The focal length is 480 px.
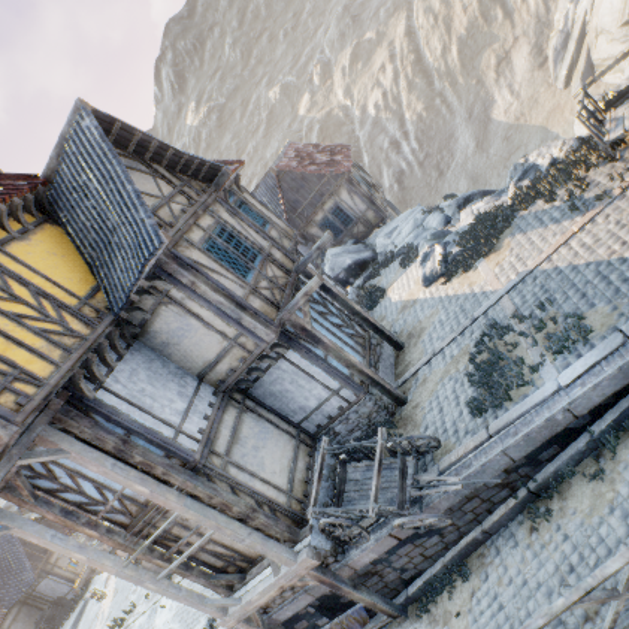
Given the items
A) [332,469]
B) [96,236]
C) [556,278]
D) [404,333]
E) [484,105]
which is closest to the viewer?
[556,278]

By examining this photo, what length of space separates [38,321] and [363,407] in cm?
744

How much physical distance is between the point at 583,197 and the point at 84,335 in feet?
38.9

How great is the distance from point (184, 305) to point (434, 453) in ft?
21.2

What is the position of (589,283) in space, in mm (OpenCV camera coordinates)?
(5734, -636, 9548)

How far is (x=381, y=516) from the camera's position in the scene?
9.26 metres

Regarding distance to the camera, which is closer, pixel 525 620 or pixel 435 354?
pixel 525 620

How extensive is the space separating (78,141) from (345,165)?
1649 centimetres

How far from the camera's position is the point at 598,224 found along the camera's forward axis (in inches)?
415

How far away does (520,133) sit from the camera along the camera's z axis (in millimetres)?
39851

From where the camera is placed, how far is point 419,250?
18.3m

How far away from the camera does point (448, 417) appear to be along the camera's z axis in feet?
34.7

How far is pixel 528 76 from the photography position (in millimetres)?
41268

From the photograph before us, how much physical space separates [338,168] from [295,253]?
935cm

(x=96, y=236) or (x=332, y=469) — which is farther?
(x=332, y=469)

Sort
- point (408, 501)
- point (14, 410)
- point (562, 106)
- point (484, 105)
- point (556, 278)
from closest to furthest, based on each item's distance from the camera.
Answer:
point (14, 410)
point (408, 501)
point (556, 278)
point (562, 106)
point (484, 105)

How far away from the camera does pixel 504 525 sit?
9.49 meters

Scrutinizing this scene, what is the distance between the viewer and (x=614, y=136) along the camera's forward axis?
1053cm

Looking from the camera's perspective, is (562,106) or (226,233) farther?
(562,106)

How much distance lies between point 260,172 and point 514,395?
70.3 m

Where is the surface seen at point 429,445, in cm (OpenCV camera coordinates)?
(254, 290, 1003)

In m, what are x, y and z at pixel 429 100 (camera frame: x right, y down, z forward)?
(12.04, -21.56, 50.64)

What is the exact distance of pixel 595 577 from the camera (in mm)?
4676
